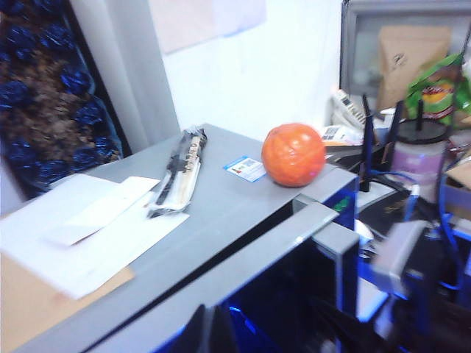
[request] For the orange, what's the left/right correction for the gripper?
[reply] 64 mm to the right.
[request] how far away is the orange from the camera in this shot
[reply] 367 mm.
